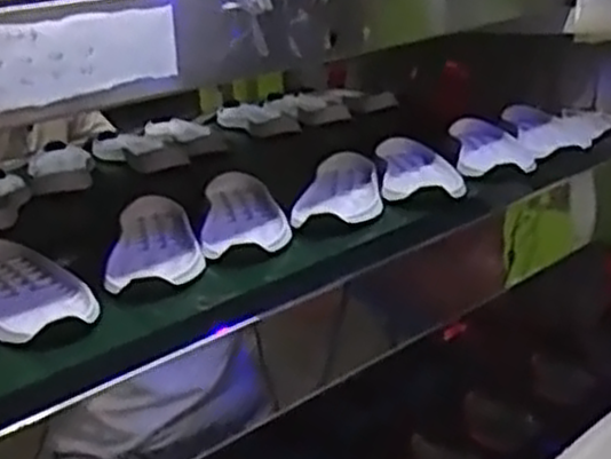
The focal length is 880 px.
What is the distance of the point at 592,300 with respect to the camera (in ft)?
4.10

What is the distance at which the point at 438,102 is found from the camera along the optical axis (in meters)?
1.35

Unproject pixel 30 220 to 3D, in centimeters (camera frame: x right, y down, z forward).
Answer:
(-30.4, -1.0, 96.5)

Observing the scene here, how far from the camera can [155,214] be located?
0.88 meters

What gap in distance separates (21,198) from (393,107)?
594 mm

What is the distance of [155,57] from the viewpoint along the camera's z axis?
0.66m

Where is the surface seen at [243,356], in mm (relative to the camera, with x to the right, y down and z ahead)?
(-81, 164, 1140)

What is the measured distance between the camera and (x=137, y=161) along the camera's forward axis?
112.5 centimetres

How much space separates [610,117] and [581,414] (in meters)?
0.37

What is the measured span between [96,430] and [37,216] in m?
0.31

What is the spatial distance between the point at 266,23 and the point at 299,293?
0.22 m

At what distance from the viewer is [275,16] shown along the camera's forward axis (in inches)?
28.60

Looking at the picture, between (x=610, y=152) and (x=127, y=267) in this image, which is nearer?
(x=127, y=267)

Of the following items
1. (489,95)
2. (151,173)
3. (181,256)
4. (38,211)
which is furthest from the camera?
(489,95)

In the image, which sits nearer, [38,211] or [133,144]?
[38,211]

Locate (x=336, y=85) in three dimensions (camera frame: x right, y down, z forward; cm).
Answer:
(5.3, -24.3, 149.6)

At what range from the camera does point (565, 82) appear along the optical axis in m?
1.20

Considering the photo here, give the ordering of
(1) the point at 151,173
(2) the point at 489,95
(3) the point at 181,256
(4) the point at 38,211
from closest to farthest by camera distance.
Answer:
(3) the point at 181,256
(4) the point at 38,211
(1) the point at 151,173
(2) the point at 489,95

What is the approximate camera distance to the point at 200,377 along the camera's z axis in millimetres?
1170

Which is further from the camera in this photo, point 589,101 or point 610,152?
point 589,101

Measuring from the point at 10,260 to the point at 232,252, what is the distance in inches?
7.92

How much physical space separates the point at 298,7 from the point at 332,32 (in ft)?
0.15

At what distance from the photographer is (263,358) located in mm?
1119
